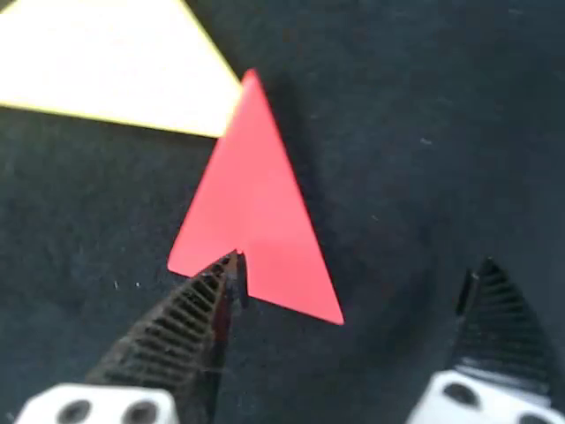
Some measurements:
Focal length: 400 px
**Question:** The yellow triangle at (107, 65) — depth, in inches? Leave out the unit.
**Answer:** 4.5

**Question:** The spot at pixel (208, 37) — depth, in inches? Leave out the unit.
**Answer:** 4.6

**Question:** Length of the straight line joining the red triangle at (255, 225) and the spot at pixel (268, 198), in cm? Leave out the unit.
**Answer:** 1.1

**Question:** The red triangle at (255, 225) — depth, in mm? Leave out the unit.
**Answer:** 139

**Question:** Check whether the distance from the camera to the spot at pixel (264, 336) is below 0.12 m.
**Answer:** no

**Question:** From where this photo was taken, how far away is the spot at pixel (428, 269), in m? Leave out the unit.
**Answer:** 0.160

